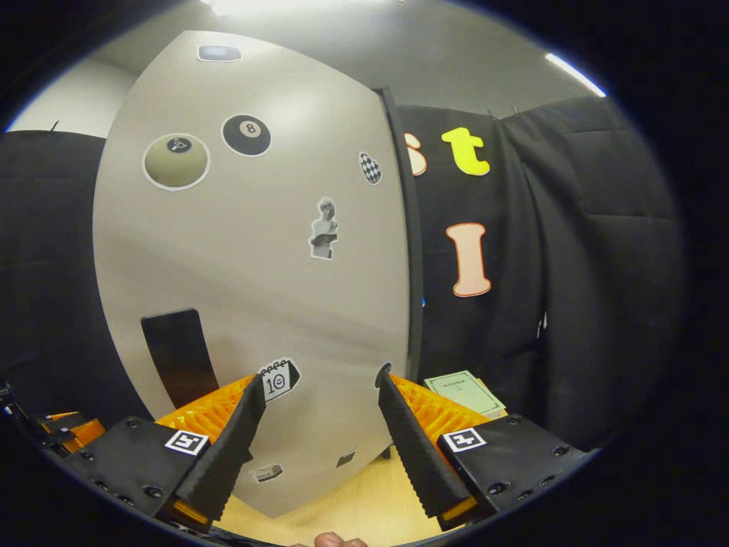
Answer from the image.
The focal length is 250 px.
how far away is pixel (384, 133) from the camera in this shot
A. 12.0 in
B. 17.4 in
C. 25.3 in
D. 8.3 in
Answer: A
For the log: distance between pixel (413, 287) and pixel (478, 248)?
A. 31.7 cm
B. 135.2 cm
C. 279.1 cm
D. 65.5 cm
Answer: D
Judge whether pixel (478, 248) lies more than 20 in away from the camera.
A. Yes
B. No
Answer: A
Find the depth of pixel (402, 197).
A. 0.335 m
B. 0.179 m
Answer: A
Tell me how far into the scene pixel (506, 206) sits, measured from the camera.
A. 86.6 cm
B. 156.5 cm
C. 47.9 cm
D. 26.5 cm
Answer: A
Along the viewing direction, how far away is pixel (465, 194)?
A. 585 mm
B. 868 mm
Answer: B
